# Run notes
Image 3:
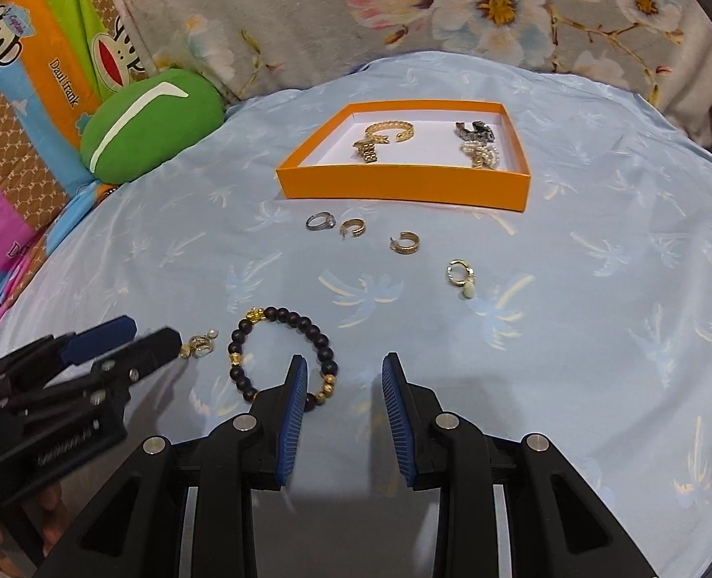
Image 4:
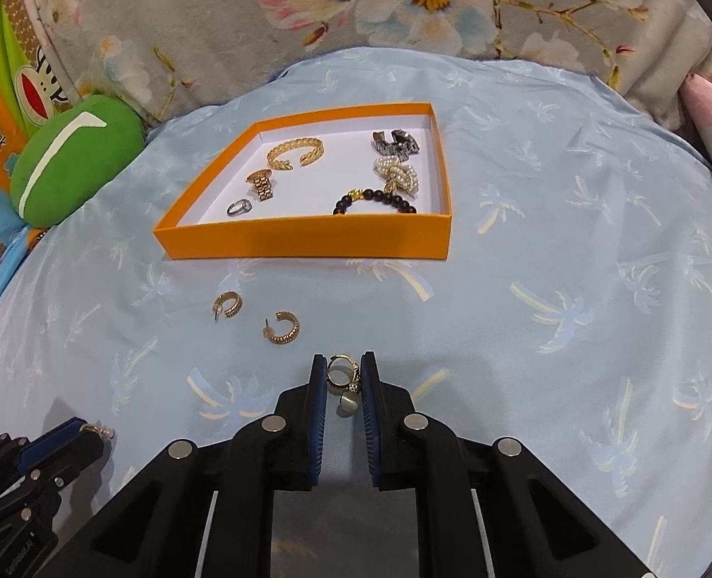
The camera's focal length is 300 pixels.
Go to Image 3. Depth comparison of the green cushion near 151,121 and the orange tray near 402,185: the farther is the green cushion.
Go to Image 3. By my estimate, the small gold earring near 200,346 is 165 millimeters from the camera.
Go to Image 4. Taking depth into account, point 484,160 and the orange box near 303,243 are 178 millimeters apart.
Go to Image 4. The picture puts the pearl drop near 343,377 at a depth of 132 millimeters.
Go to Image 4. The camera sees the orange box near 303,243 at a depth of 176 millimeters.
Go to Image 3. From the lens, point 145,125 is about 459 millimeters away.
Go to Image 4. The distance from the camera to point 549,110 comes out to 268 millimeters.
